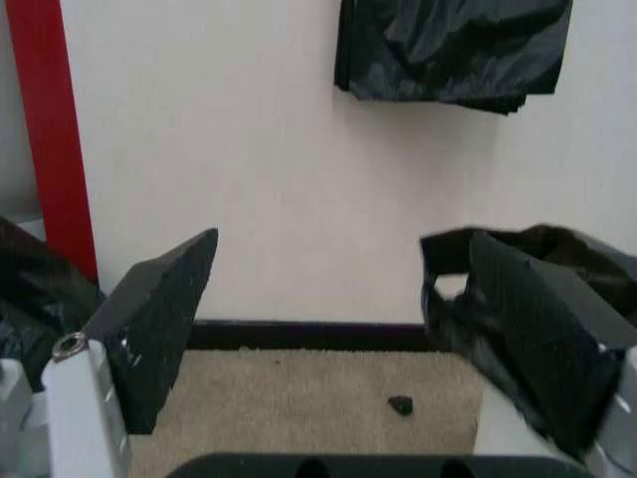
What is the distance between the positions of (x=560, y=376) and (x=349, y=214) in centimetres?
53.4

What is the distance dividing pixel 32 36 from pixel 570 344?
82.0 cm

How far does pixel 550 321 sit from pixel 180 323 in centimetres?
10.3

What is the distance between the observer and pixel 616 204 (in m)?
0.657

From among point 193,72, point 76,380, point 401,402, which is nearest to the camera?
point 76,380

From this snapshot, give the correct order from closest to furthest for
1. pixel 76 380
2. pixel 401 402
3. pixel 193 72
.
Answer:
pixel 76 380
pixel 193 72
pixel 401 402

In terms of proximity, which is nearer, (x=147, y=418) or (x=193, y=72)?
(x=147, y=418)

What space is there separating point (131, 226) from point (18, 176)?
15.18 inches

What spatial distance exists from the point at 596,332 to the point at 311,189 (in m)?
0.529

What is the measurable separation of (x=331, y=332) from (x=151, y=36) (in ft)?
1.663

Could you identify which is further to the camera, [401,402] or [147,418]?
[401,402]

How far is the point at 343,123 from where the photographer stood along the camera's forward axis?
1.843 ft

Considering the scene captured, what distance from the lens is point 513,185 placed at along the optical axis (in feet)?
2.052

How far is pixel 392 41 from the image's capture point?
0.502 m

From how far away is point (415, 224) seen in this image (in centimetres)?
63.2

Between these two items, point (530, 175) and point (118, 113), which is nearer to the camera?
point (118, 113)

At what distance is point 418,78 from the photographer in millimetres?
500

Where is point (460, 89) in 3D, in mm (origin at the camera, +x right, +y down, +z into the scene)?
(217, -172, 480)

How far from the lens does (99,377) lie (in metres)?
0.067

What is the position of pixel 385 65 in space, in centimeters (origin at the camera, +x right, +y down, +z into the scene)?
(11.3, -21.1, 51.3)

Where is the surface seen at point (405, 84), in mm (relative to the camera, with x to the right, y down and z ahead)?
(144, -188, 511)

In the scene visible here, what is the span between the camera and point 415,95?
0.509 metres

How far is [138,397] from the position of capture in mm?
76
